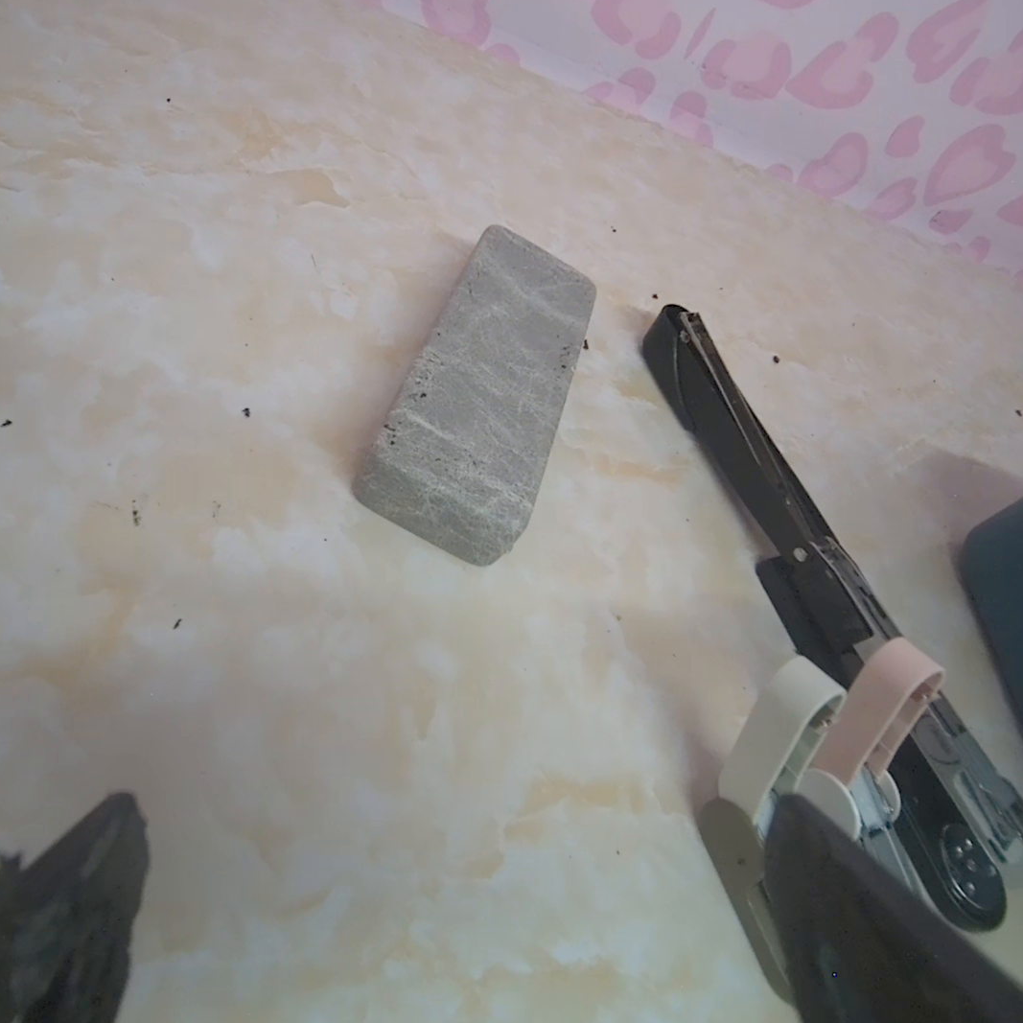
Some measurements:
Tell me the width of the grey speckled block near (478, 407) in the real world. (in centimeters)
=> 6.6cm
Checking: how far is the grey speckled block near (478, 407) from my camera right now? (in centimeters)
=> 25.9cm
